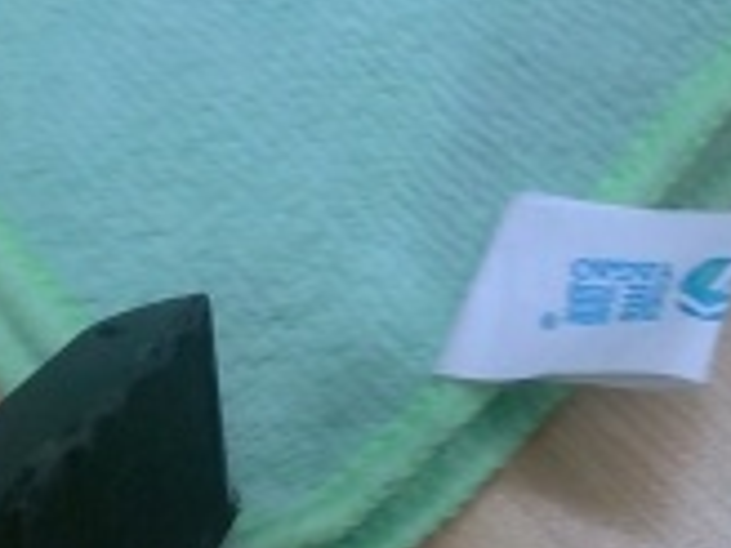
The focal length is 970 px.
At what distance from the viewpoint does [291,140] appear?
131mm

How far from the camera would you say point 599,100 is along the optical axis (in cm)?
11.6

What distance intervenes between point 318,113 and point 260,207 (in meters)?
0.01

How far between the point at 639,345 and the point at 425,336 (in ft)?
0.09

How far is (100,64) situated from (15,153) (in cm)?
1.7

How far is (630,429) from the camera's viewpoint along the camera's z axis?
11.5 centimetres

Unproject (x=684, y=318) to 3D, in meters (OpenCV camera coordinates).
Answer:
(0.031, 0.004, 0.092)

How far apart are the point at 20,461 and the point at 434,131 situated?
7.2cm

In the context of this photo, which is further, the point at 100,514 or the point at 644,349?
the point at 644,349

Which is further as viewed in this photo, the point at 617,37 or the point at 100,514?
the point at 617,37

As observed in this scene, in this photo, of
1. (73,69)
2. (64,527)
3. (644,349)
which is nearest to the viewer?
(64,527)

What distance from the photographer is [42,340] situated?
114mm

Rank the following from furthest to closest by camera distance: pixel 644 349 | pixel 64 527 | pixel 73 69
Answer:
pixel 73 69 → pixel 644 349 → pixel 64 527

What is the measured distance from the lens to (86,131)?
0.14 metres

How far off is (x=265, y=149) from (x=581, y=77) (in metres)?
0.04

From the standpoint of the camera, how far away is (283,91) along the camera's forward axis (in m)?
0.13

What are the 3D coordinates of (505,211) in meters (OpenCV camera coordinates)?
(0.017, -0.008, 0.116)

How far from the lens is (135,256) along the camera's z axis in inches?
5.09

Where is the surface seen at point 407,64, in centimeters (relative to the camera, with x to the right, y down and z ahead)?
(0.6, -2.8, 13.0)

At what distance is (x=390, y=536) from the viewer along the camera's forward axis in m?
0.11

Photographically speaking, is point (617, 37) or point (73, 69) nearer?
point (617, 37)

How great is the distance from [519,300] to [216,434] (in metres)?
0.04

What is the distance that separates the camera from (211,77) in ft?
0.45
